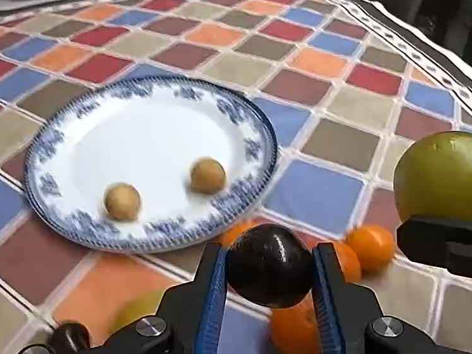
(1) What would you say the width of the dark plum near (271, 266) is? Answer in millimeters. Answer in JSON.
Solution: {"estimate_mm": 28}
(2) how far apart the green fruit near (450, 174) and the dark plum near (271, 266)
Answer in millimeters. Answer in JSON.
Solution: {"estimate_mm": 73}
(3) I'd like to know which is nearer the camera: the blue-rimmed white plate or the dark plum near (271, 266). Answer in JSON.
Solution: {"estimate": "dark plum"}
